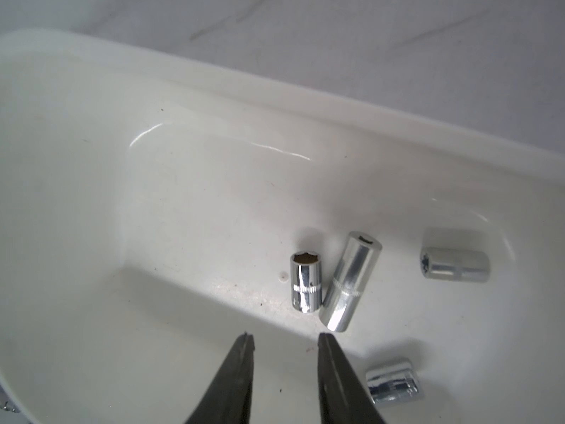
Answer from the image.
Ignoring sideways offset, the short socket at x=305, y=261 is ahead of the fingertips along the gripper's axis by 4 centimetres.
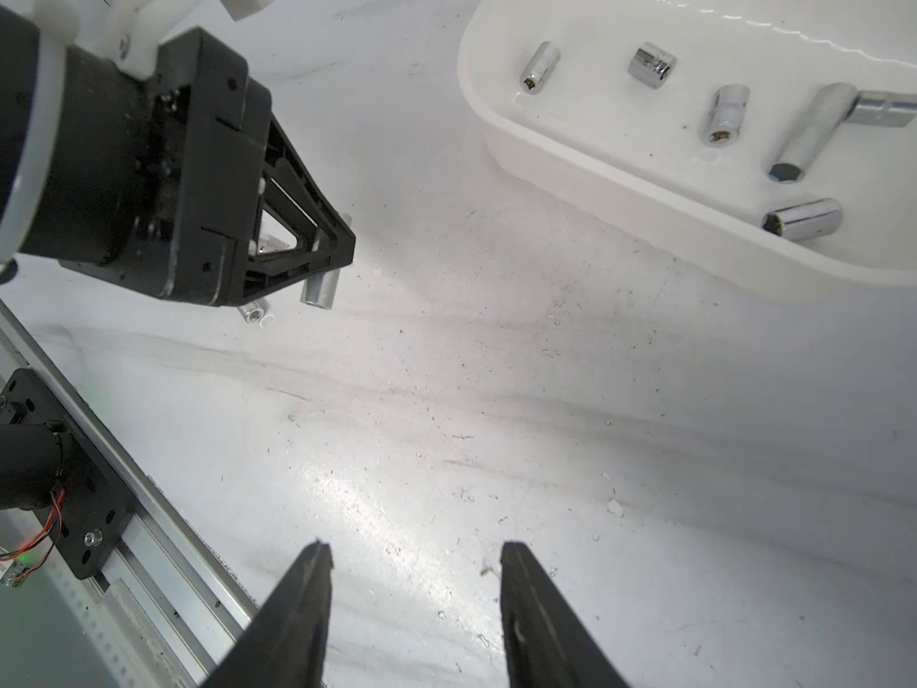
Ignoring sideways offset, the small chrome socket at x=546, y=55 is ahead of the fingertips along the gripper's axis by 26 centimetres.
